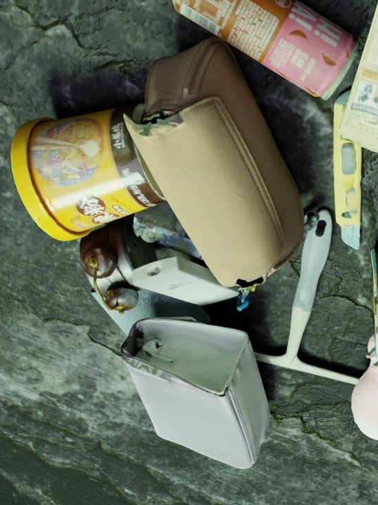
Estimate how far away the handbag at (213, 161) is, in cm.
56.0
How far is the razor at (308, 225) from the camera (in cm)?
66.7
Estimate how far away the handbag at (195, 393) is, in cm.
76.7
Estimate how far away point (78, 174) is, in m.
0.55
